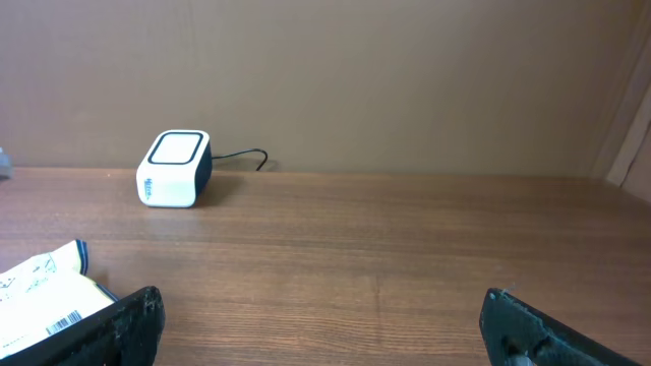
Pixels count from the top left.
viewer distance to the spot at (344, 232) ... 45.3 centimeters
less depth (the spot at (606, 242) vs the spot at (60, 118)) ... The spot at (606, 242)
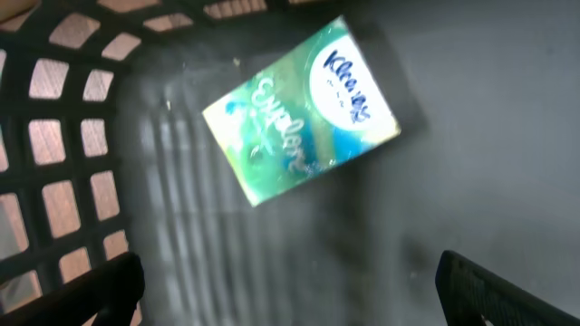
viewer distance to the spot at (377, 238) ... 15.4 centimeters
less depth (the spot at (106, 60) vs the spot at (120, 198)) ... The spot at (106, 60)
